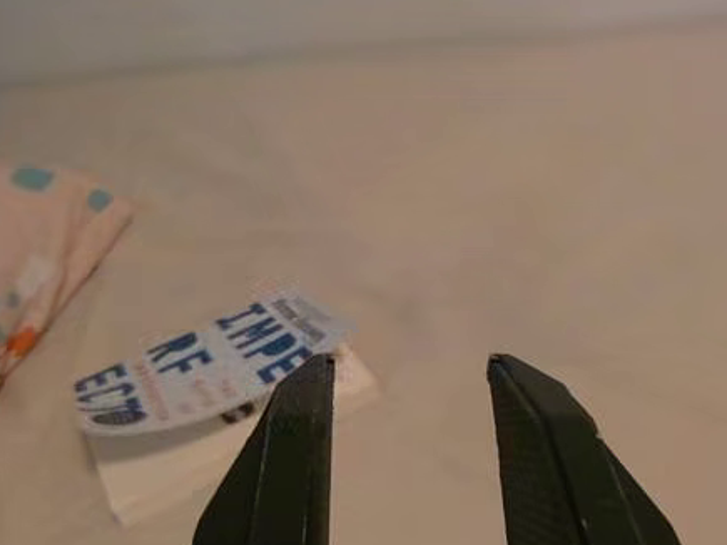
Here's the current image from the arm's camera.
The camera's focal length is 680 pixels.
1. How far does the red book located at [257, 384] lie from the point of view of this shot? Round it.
not found
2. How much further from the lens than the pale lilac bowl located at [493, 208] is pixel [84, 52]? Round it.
not in frame
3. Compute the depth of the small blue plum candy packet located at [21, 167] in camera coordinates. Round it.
can't see any small blue plum candy packet
